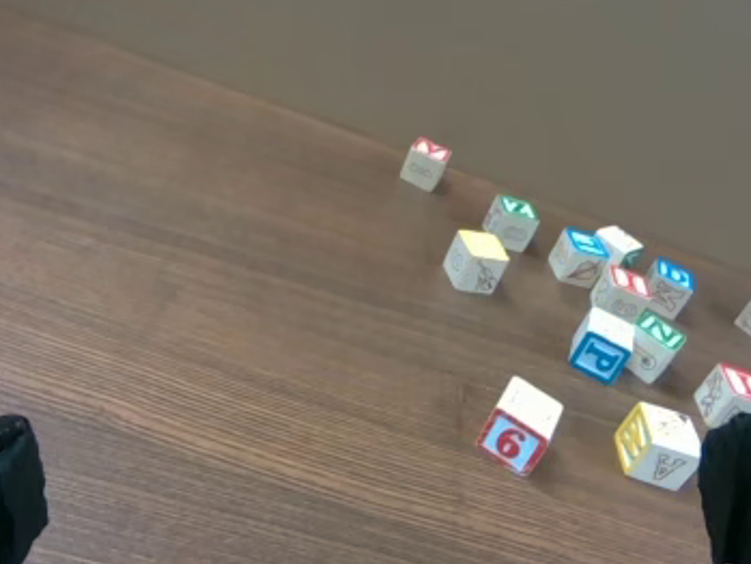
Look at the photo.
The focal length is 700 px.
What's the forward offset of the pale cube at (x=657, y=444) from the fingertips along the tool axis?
0.196 m
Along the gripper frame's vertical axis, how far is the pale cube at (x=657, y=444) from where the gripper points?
Down: 0.194 m
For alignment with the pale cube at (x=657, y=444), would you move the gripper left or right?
Right
